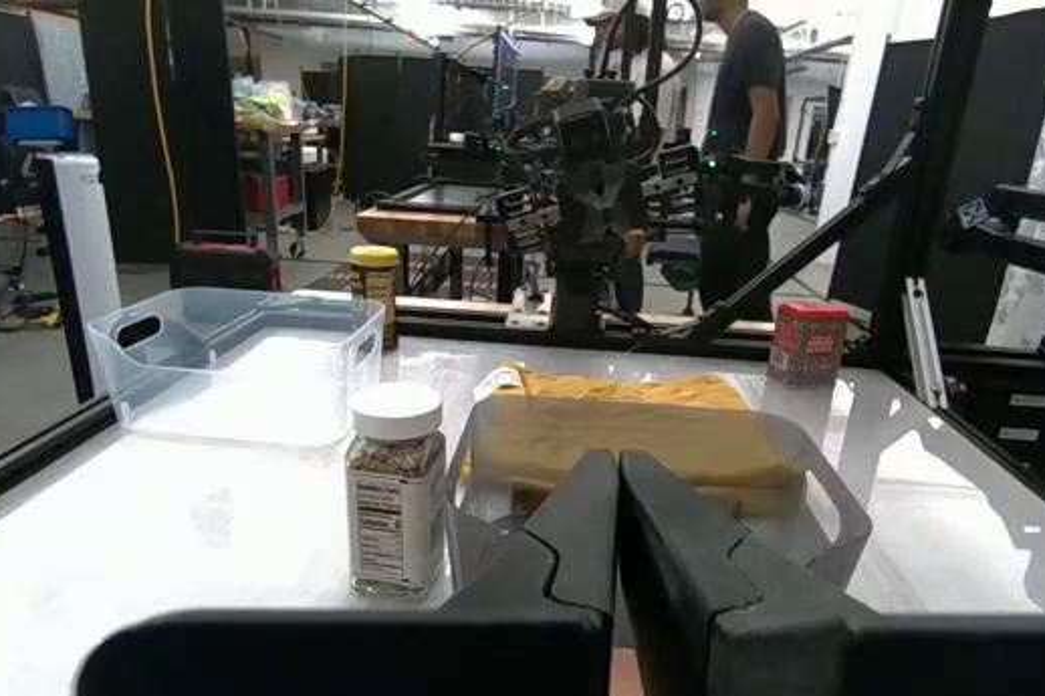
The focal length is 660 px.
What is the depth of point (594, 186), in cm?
55.8
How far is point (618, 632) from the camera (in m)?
0.31
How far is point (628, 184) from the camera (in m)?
0.56
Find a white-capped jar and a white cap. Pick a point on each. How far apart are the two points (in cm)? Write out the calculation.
White-capped jar: pixel (398, 446), depth ~ 31.6 cm
White cap: pixel (392, 406), depth ~ 31.7 cm
Offset across the image ~ 2.0 cm
Depth offset = 31.7 - 31.6 = 0.1 cm
Distance = sqrt(offset across the image**2 + depth offset**2) = sqrt(2.0**2 + 0.1**2) = 2.0 cm
